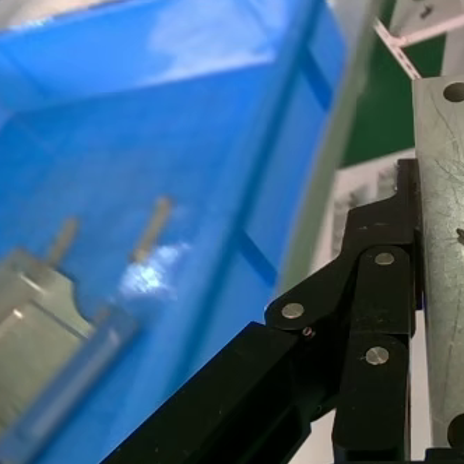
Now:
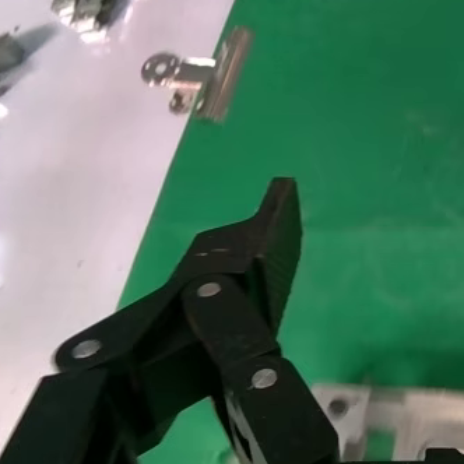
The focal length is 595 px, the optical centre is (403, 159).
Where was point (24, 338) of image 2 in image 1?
out of view
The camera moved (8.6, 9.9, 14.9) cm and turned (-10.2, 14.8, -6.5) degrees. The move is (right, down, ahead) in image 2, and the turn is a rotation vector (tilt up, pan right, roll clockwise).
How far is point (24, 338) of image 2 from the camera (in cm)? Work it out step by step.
Same point in image 1: out of view, so can't triangulate
Estimated depth ≈ 41.8 cm
